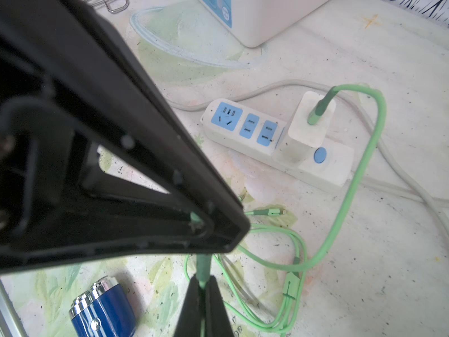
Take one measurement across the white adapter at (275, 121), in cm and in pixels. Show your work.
Physical span ≈ 17.0 cm
Edge pixels: (224, 98), (353, 156)
Span in pixels = √((353 − 224)² + (156 − 98)²) = 141 px
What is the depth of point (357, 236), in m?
0.223
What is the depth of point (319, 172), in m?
0.221
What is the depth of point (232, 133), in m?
0.246
